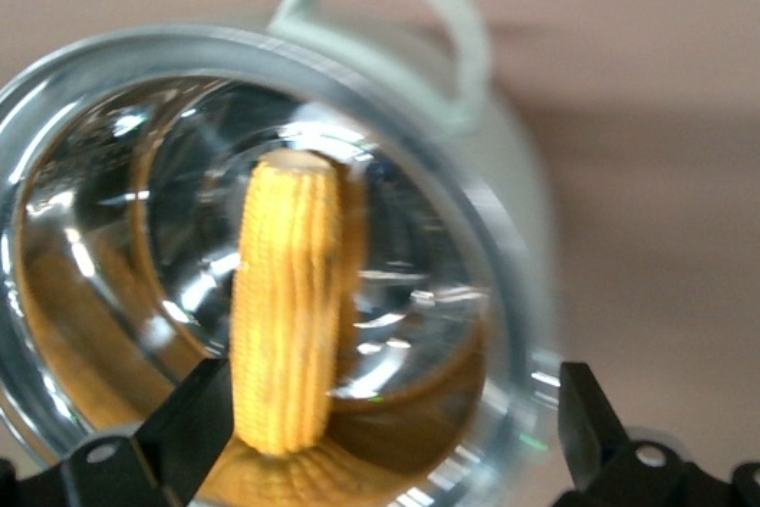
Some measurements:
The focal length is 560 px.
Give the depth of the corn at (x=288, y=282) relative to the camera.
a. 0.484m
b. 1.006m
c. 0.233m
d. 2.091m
c
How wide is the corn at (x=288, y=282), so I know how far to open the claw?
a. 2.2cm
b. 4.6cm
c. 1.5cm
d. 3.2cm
b
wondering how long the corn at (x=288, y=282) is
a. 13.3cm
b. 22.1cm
a
